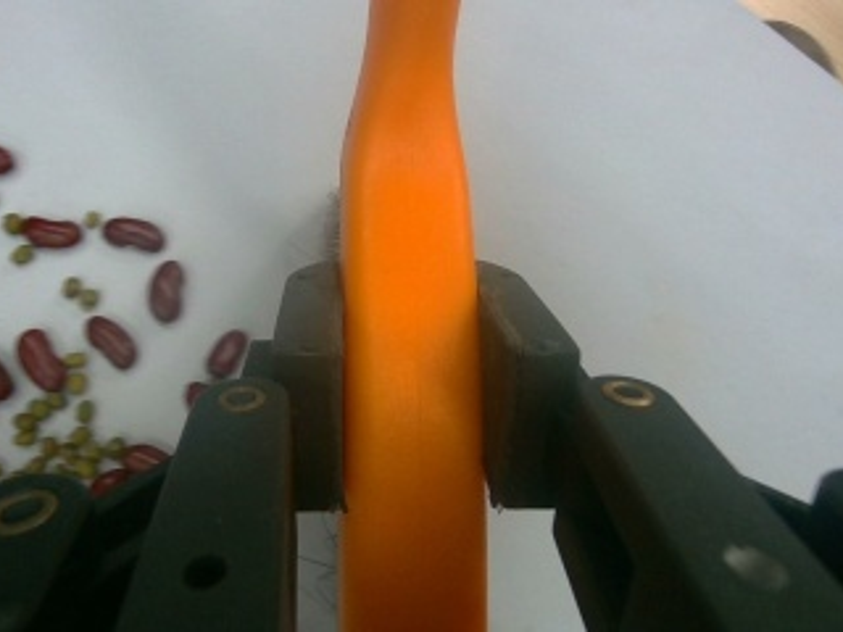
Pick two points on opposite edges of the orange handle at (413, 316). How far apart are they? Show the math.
True span ≈ 2.0 cm
Edge pixels: (346, 316), (475, 316)
Span in the image = 475 - 346 = 129 px
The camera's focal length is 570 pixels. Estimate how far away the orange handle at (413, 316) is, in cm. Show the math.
Depth = focal length × true span / span in the image = 570 × 2.0 / 129 = 8.8 cm
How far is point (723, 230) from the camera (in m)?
0.191
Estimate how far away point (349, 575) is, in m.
0.082
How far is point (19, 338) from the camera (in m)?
0.140
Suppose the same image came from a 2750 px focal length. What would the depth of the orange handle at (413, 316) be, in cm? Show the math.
Depth = focal length × true span / span in the image = 2750 × 2.0 / 129 = 42.6 cm
